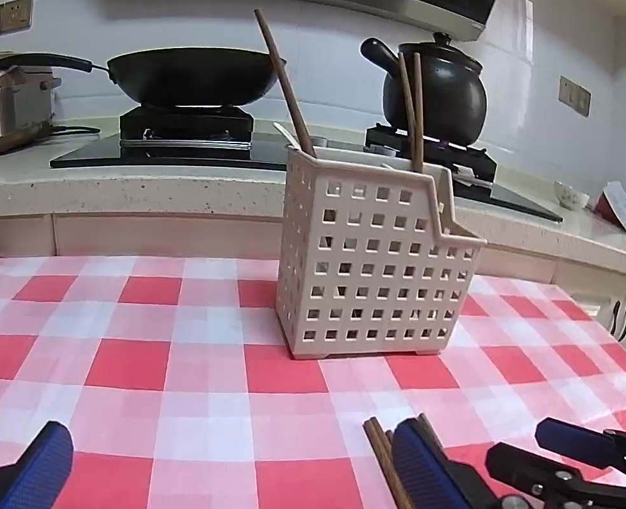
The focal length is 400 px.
(1) Tell me if pixel (x=457, y=93) is beyond 49 cm from the camera. Yes or no?
Solution: yes
(2) In terms of distance from the camera, does pixel (x=264, y=158) exceed pixel (x=481, y=371)? Yes or no?
Solution: yes
(3) distance from pixel (x=457, y=93) to pixel (x=390, y=30) (cm)? Roughly is fine.
Solution: 41 cm
(4) Report the depth value at pixel (x=504, y=205). Answer in cm. Roughly is fine.
Solution: 57 cm
(5) how far is pixel (x=264, y=158) from pixel (x=205, y=134) in real life
Answer in cm. Roughly is fine.
Solution: 14 cm
(6) How far does the camera sit from pixel (x=436, y=6) (cm)? Roughly is fine.
Solution: 81 cm
